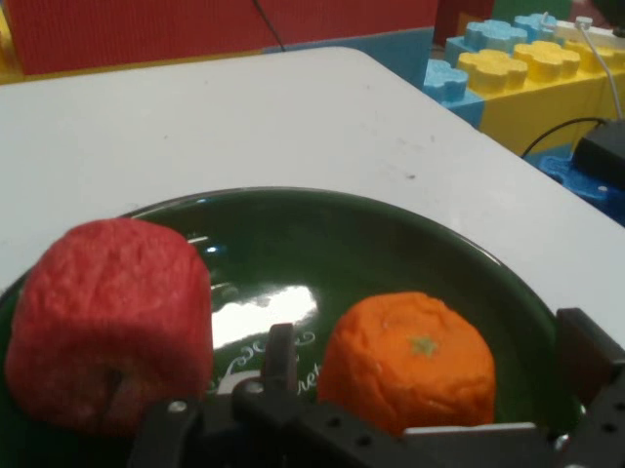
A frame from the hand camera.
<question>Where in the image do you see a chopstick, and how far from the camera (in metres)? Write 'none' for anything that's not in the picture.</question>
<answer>none</answer>
